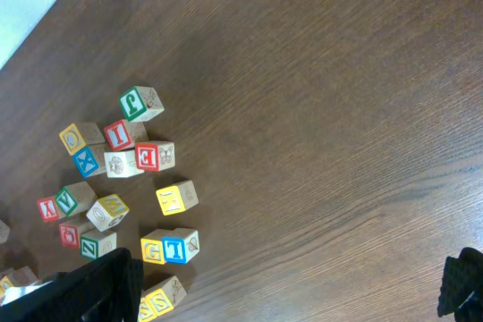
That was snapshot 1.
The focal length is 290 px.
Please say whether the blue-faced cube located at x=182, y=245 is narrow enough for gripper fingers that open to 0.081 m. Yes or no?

yes

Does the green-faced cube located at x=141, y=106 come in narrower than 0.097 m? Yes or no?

yes

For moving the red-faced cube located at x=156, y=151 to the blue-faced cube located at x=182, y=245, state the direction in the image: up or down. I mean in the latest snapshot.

down

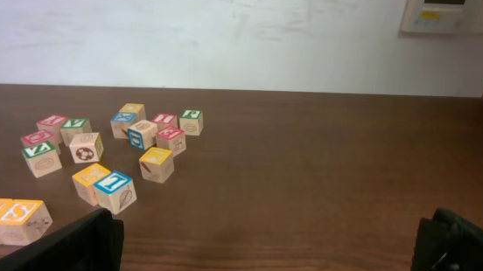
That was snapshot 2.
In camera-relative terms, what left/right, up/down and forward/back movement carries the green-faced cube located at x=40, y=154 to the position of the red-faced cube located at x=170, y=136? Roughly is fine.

right: 0.15 m / up: 0.02 m / forward: 0.05 m

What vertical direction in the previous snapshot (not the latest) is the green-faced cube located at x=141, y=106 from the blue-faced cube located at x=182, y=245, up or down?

up

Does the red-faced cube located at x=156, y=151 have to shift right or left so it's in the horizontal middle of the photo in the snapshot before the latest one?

right

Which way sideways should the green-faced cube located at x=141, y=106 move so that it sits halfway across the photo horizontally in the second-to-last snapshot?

right

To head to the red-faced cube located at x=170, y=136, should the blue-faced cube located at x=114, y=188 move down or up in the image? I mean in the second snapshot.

up

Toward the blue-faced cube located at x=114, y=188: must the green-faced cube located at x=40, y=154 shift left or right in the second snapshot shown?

right

